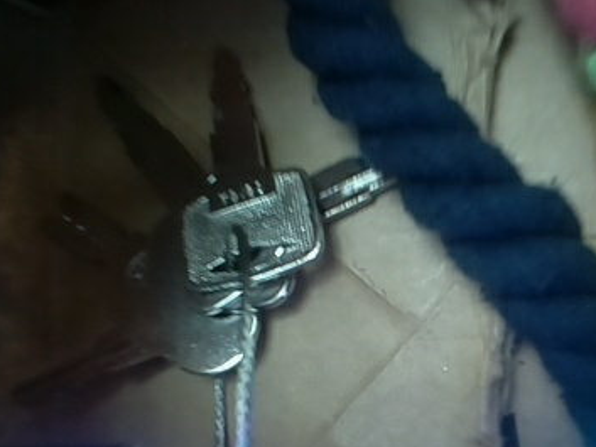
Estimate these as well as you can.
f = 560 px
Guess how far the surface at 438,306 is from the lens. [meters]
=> 0.091 m or so.
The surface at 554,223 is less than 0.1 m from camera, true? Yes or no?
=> Yes
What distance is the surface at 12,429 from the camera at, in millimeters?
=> Maybe 110 mm.
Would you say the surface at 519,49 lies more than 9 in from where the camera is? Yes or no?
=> No
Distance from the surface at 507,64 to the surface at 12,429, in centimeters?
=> Just about 11.6 cm.
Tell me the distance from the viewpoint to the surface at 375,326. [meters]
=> Approximately 0.094 m.
